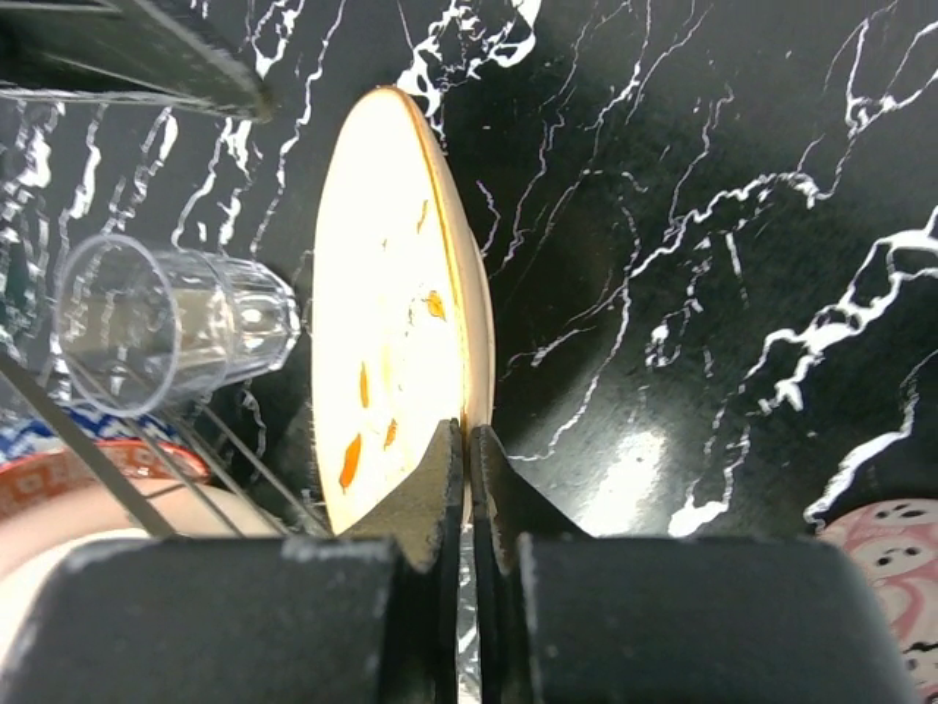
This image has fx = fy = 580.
Operator: is the cup near column 157, row 329 over 7 inches wide
Reply YES or NO.
Robot: NO
Operator: Report the depth value at the cup near column 157, row 329. Give it in inches. A rough figure will do. Leave out the unit.
Robot: 12
